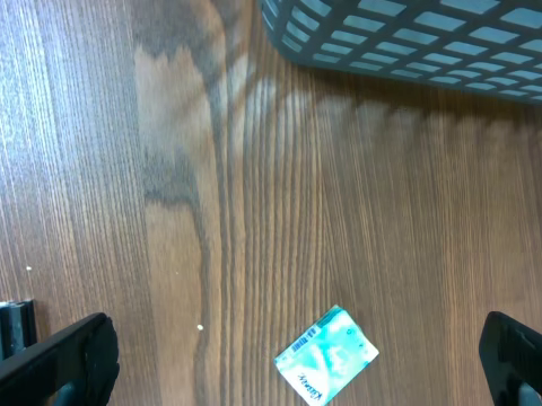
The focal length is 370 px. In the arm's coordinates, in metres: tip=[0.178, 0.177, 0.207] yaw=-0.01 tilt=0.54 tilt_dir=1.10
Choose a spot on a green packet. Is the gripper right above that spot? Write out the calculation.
Green packet: pixel (332, 353)
Going straight down, the gripper lands at: (229, 248)
Error right in the picture: about 0.085 m
Error up in the picture: about -0.087 m
Picture right, in the arm's axes = (cos(yaw), sin(yaw)) = (cos(-0.01), sin(-0.01)) = (1.000, -0.010)
Picture up, in the arm's axes = (-sin(yaw), cos(yaw)) = (0.010, 1.000)
Move = error right * picture right + error up * picture up = 0.085 * (1.000, -0.010) + (-0.087) * (0.010, 1.000) = (0.084, -0.088) m
New position = tip + move = (0.178, 0.177) + (0.084, -0.088) = (0.262, 0.089) m
Distance to move = sqrt(0.084^2 + (-0.088)^2) = 0.122 m
Lined up (within 0.02 m)? 0.122 >= 0.02, so no
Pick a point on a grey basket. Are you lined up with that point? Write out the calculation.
Grey basket: pixel (535, 51)
Going straight down, the gripper lands at: (229, 248)
Error right in the picture: about 0.173 m
Error up in the picture: about 0.132 m
Picture right, in the arm's axes = (cos(yaw), sin(yaw)) = (cos(-0.01), sin(-0.01)) = (1.000, -0.010)
Picture up, in the arm's axes = (-sin(yaw), cos(yaw)) = (0.010, 1.000)
Move = error right * picture right + error up * picture up = 0.173 * (1.000, -0.010) + 0.132 * (0.010, 1.000) = (0.174, 0.130) m
New position = tip + move = (0.178, 0.177) + (0.174, 0.130) = (0.352, 0.307) m
Distance to move = sqrt(0.174^2 + 0.130^2) = 0.217 m
Lined up (within 0.02 m)? 0.217 >= 0.02, so no
